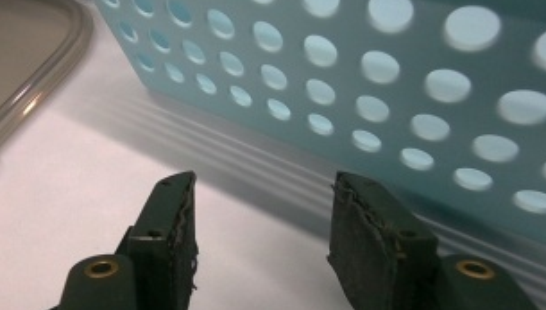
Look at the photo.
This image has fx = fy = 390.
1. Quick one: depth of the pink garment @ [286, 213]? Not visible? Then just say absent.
absent
2. Between the blue perforated basket @ [425, 77] and the point at [17, 92], what's closest to the camera? Not visible? Then just say absent.
The blue perforated basket @ [425, 77].
